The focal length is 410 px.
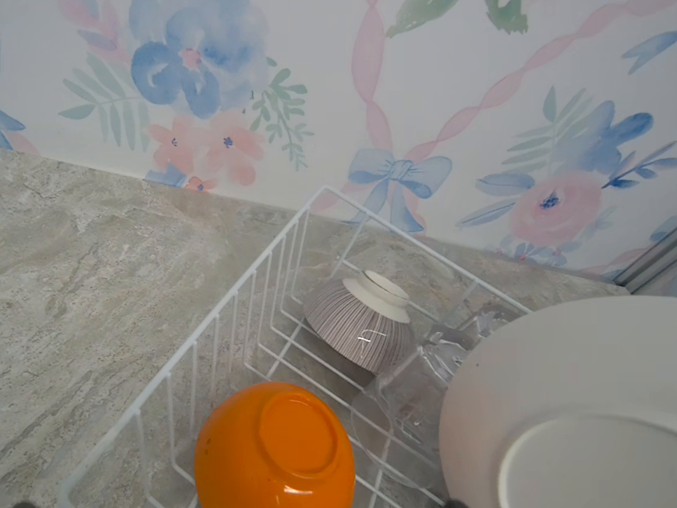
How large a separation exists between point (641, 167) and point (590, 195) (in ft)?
0.210

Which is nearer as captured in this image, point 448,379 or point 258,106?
point 448,379

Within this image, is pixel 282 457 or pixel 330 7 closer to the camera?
pixel 282 457

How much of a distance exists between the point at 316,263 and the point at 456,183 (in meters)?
0.255

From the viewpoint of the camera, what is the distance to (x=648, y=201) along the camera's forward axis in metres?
0.763

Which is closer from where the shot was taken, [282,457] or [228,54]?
[282,457]

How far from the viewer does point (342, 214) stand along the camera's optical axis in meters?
0.624

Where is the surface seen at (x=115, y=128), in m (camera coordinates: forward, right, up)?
(0.457, -0.270, 0.144)

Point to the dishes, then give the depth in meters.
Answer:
(354,326), 0.365 meters

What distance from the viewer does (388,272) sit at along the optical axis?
1.844 ft

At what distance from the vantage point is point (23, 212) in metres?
0.361

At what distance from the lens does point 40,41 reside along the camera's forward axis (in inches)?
15.05

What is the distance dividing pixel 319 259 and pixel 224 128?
19.3cm

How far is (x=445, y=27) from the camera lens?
50.6 cm

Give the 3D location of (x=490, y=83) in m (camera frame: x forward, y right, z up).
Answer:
(0.563, 0.170, 0.187)

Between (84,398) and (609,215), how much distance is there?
31.13 inches

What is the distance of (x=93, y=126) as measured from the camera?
44.7cm

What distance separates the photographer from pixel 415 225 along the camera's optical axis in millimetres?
678
